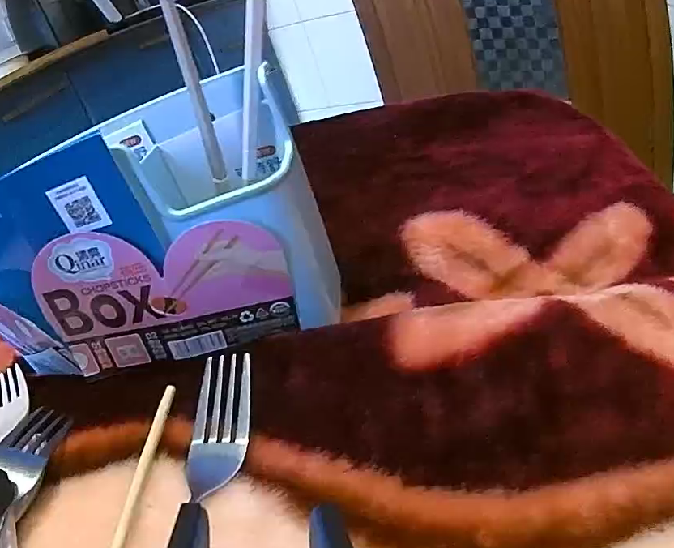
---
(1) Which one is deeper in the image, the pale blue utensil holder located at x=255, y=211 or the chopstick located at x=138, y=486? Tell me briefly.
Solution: The pale blue utensil holder is further away.
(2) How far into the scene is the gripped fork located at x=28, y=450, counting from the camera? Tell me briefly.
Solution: It's roughly 181 millimetres from the lens.
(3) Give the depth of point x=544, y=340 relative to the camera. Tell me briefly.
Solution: That's 179 millimetres.
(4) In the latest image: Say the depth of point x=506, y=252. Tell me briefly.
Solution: Looks like 251 millimetres.
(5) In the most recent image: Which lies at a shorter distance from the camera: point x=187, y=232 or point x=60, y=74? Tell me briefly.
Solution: Pretty sure it's point x=187, y=232.
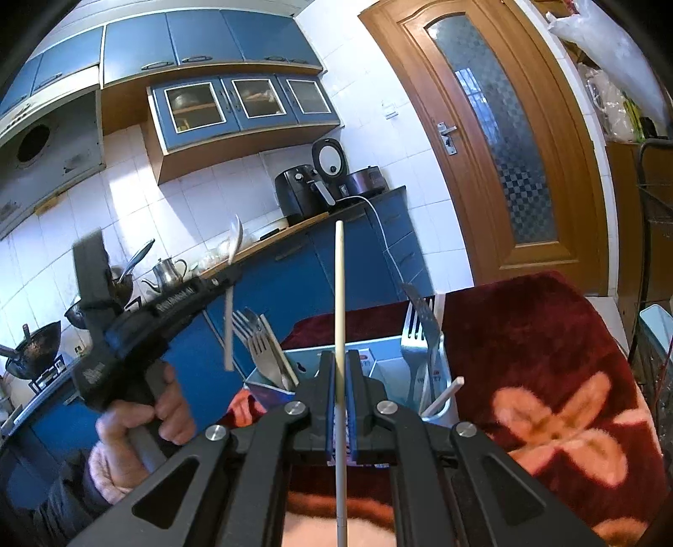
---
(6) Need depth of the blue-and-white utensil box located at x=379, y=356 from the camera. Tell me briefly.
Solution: Close to 225 millimetres.
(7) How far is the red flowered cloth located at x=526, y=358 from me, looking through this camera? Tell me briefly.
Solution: Around 234 millimetres.
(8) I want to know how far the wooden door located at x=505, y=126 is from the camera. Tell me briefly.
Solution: The wooden door located at x=505, y=126 sits about 847 millimetres away.
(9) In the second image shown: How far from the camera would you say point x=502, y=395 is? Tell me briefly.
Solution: About 213 millimetres from the camera.
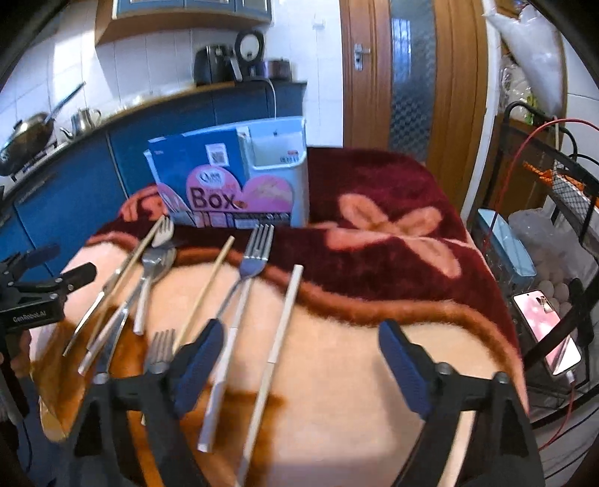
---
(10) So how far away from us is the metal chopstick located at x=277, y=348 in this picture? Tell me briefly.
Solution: Depth: 144 millimetres.
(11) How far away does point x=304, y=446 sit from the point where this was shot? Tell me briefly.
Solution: 96 millimetres.
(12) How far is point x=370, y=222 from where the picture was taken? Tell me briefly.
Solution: Depth: 276 millimetres.
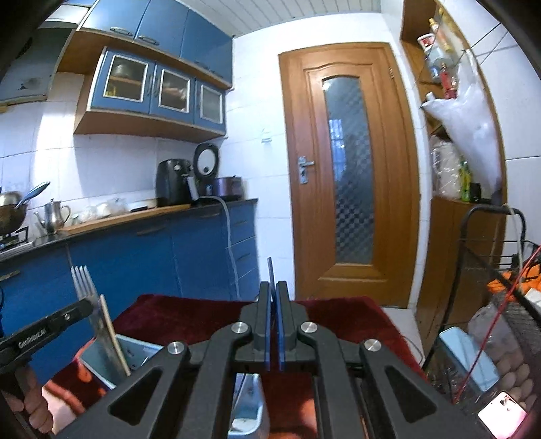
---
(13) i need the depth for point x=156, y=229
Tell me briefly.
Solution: 769 millimetres.
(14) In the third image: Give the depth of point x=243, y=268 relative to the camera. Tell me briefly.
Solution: Somewhere near 198 millimetres.
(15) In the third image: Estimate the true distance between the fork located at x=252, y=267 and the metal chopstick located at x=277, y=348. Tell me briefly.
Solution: Straight line: 79 millimetres.
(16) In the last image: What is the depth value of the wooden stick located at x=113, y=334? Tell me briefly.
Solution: Estimated at 165 millimetres.
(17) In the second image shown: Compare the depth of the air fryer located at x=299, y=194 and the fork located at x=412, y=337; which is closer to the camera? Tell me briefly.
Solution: That's the fork.
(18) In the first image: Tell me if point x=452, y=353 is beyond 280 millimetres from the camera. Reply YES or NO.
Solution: NO
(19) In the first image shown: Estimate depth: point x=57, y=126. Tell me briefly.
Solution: Roughly 804 millimetres.
